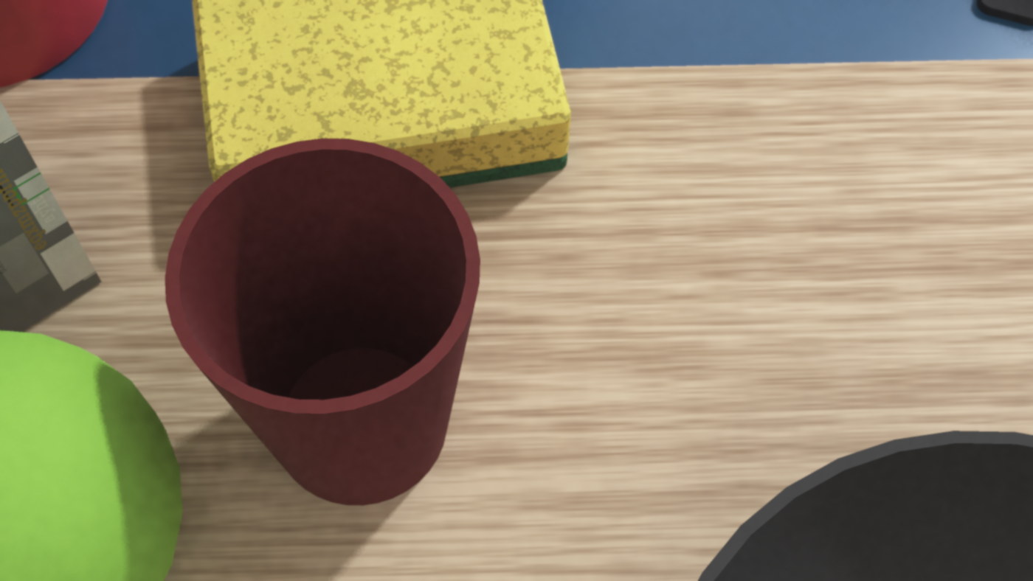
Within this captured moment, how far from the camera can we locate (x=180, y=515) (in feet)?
1.02

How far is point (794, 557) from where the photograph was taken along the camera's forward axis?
308mm

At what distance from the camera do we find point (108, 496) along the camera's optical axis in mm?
282

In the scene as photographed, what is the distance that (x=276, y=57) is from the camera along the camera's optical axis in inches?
14.97

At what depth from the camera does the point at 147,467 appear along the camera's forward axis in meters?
0.29

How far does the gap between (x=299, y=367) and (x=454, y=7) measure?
0.12m

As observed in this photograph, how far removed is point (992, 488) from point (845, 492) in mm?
37

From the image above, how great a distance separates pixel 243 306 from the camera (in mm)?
318

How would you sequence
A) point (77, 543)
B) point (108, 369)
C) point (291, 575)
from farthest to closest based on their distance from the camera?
point (291, 575), point (108, 369), point (77, 543)

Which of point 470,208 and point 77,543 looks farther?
point 470,208

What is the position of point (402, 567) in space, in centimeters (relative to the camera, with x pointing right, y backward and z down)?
(-2.9, -33.9, 7.1)

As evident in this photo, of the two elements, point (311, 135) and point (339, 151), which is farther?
point (311, 135)

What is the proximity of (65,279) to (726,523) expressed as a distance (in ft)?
0.62

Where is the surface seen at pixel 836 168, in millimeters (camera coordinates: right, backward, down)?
(95, -397, -36)

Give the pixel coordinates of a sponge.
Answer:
[386,82]

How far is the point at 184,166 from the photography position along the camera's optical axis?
39.5 cm

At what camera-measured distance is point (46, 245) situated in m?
0.35
